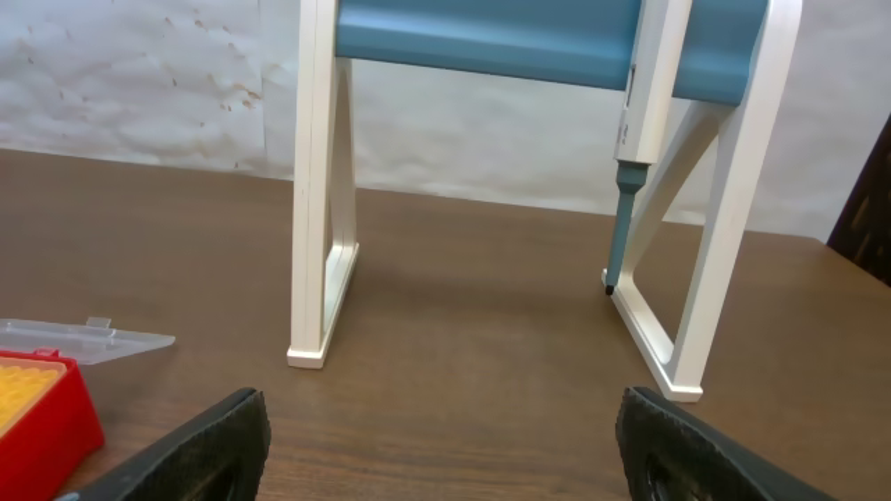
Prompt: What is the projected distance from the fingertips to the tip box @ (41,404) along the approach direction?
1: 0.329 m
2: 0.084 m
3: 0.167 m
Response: 2

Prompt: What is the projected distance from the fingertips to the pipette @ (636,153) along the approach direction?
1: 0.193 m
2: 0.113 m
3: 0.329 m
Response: 1

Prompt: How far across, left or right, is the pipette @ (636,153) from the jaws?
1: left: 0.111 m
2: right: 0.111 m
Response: 2

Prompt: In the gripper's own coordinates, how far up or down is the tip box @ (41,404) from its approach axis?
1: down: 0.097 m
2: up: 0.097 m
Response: 1

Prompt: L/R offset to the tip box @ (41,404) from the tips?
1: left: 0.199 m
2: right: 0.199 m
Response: 1

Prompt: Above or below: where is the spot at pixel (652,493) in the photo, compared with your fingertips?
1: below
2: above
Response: 1

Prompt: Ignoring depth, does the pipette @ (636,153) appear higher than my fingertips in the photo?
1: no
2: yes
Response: 2

